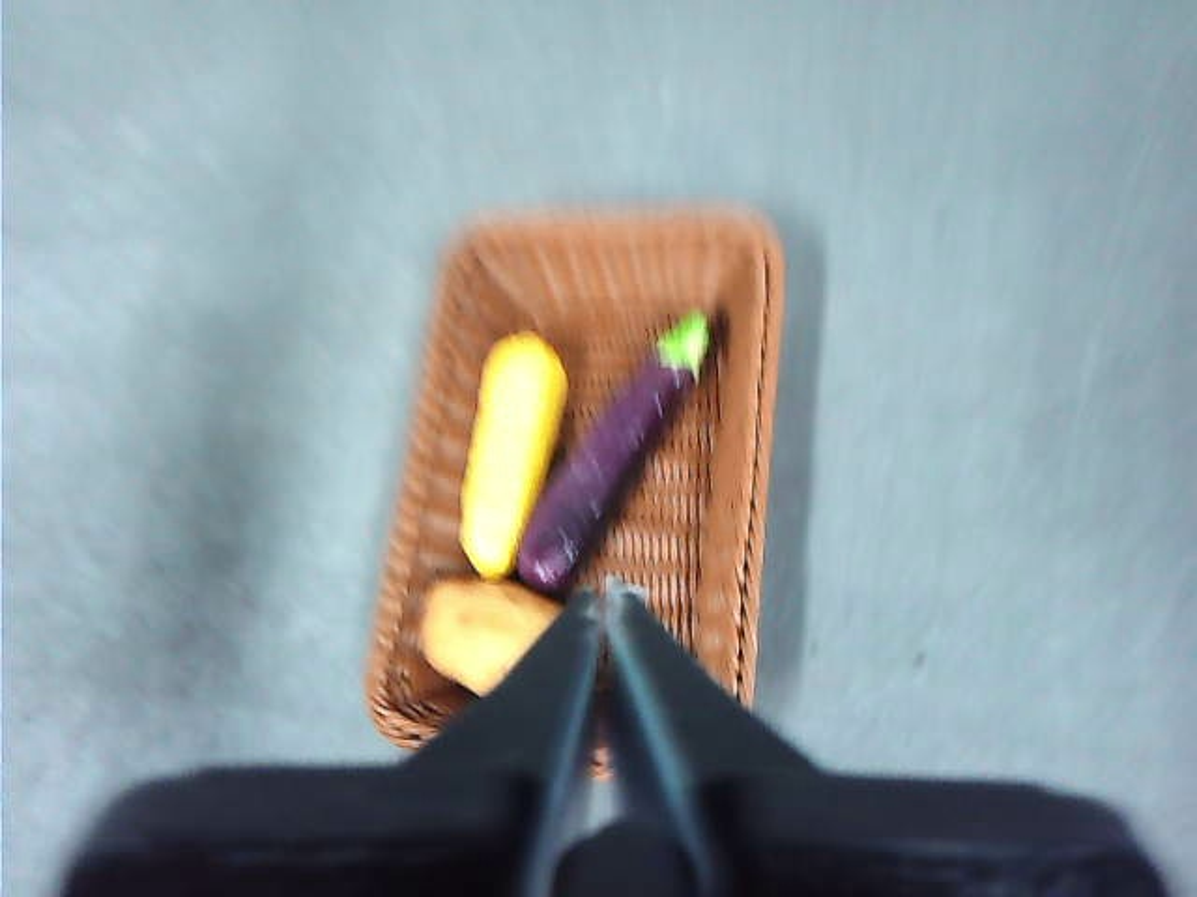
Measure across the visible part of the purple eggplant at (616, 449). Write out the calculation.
Actual span: about 3.5 cm
Opposite edges: (585, 430), (641, 464)
Span in the image = sqrt((641 - 585)^2 + (464 - 430)^2) = 66 px
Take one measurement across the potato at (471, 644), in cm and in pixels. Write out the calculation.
Actual span: about 5.4 cm
Opposite edges: (454, 681), (503, 582)
Span in the image = sqrt((503 - 454)^2 + (681 - 582)^2) = 110 px
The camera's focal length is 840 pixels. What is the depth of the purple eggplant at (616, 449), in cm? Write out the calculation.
Depth = focal length * actual span / span in the image = 840 * 3.5 / 66 = 44.5 cm
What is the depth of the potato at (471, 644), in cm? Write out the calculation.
Depth = focal length * actual span / span in the image = 840 * 5.4 / 110 = 41.2 cm
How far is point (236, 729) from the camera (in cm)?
50.1
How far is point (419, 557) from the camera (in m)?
0.449
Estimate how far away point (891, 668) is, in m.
0.436
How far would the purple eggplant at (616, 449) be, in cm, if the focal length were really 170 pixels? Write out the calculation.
Depth = focal length * actual span / span in the image = 170 * 3.5 / 66 = 9.0 cm
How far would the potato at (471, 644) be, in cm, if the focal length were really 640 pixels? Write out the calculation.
Depth = focal length * actual span / span in the image = 640 * 5.4 / 110 = 31.4 cm
